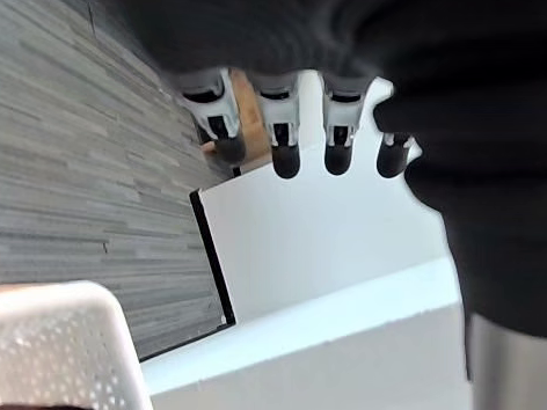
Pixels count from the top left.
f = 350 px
Of the two, the spot at pixel column 62, row 101 and the spot at pixel column 429, row 104, which is closest to the camera? Answer in a sentence.
Answer:
From the camera's viewpoint, the closer of the spot at pixel column 62, row 101 and the spot at pixel column 429, row 104 is the spot at pixel column 429, row 104.
Of the two, the spot at pixel column 478, row 294 and the spot at pixel column 65, row 189, which is closest to the camera? Answer in a sentence.
Answer:
From the camera's viewpoint, the closer of the spot at pixel column 478, row 294 and the spot at pixel column 65, row 189 is the spot at pixel column 478, row 294.
Give me the depth of the spot at pixel column 19, row 77. Answer in a sentence.
Answer:
The camera's distance to the spot at pixel column 19, row 77 comes out to 99.7 cm.
